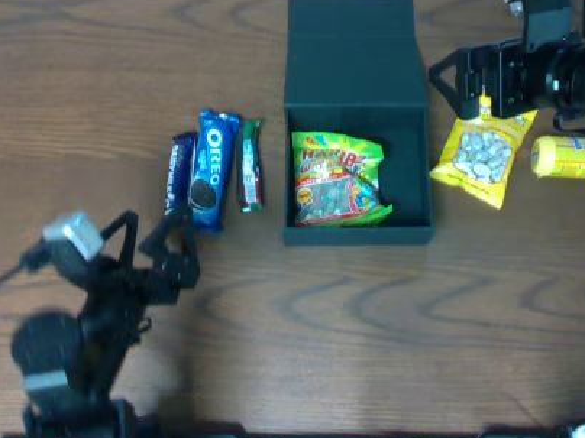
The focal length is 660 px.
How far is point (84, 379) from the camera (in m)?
0.56
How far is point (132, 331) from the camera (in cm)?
63.5
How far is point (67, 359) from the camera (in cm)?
52.7
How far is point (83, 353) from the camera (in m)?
0.54
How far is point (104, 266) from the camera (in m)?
0.64
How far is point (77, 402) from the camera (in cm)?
55.7
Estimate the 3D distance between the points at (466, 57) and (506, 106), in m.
0.06
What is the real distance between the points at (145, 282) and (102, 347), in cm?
7.0
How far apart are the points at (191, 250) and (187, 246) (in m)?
0.007
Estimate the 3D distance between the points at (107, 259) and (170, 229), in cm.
6.8
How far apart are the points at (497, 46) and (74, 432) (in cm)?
49.4
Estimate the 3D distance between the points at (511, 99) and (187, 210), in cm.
33.7
